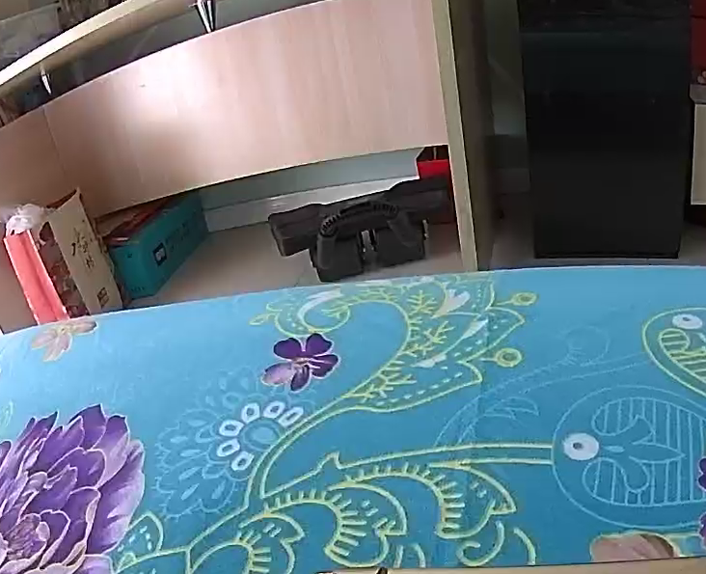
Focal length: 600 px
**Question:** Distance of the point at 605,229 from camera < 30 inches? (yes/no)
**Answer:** no

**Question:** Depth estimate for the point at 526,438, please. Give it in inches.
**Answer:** Along the camera's viewing axis, the point at 526,438 is 9.2 inches out.

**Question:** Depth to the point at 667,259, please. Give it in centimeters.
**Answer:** The point at 667,259 lies at roughly 113.5 centimeters from the camera.

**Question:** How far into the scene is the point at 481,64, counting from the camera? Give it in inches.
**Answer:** From where the picture was taken, the point at 481,64 is about 45.3 inches away.

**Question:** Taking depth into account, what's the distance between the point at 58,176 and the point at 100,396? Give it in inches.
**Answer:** Measured point to point, the point at 58,176 and the point at 100,396 are 58.2 inches apart.

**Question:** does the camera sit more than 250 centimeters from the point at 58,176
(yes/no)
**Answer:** no

